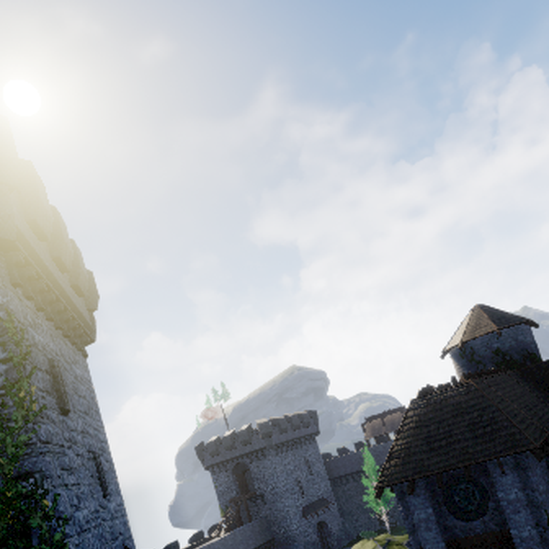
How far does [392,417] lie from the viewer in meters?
64.5

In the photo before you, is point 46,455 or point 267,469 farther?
point 267,469

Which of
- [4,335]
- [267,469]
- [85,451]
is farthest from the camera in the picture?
[267,469]

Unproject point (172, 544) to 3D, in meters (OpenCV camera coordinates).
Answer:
(-10.27, 27.40, 50.30)

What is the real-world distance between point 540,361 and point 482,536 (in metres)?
15.7

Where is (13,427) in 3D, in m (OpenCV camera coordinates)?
(-5.78, 3.54, 12.14)

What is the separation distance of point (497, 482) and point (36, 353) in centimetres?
1650

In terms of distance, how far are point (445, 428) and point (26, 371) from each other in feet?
51.5

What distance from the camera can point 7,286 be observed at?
45.2 ft

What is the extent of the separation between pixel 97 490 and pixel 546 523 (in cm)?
1607

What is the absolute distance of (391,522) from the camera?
202ft

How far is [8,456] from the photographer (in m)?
11.9

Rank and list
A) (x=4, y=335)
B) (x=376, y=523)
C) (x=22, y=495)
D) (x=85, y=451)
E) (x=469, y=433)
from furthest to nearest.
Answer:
(x=376, y=523) > (x=469, y=433) > (x=85, y=451) > (x=4, y=335) > (x=22, y=495)

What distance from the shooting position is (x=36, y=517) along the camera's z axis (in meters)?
11.5

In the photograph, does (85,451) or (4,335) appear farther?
(85,451)

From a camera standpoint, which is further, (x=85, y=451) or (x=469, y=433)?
(x=469, y=433)

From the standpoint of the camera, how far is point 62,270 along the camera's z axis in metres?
19.3

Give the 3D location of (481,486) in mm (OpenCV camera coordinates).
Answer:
(8386, 8576, 19178)

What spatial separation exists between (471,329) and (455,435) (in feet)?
44.6

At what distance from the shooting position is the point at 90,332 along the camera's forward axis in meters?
22.8

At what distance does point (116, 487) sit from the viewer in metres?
19.8

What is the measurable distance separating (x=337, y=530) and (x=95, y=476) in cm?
5131

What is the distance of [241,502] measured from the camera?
182 ft
